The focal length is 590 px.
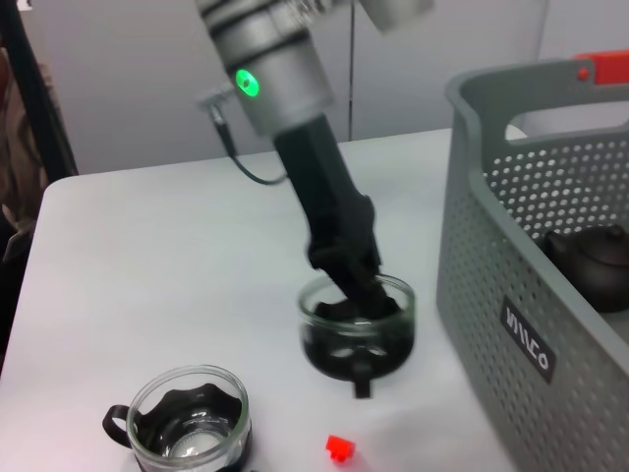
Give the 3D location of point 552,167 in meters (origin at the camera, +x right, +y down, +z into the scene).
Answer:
(0.191, -0.058, 0.493)

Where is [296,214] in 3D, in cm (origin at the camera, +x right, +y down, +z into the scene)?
(-2.6, -2.5, 62.9)

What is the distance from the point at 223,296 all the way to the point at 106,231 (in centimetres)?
16.7

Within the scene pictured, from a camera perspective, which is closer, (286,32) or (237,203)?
(286,32)

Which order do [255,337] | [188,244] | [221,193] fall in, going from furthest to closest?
[221,193]
[188,244]
[255,337]

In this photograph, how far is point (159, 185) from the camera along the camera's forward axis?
681mm

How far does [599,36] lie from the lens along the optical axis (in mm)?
630

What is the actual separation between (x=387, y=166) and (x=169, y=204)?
0.834ft

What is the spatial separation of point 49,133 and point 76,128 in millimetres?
258

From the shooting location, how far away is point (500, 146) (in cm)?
46.7

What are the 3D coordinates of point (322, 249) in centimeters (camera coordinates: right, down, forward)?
(0.1, 0.6, 35.1)

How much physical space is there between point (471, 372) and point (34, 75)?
0.85 meters

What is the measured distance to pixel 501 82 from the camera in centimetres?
43.4

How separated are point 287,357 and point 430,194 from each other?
27.5 cm

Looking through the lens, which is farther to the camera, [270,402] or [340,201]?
[270,402]

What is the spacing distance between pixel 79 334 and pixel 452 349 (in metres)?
0.30

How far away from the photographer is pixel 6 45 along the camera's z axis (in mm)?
923

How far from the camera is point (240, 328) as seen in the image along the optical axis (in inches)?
19.56

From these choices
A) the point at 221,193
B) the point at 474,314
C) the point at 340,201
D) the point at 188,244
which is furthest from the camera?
the point at 221,193

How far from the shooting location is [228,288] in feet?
1.76

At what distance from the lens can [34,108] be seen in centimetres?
99.3

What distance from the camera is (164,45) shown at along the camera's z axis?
0.75 meters
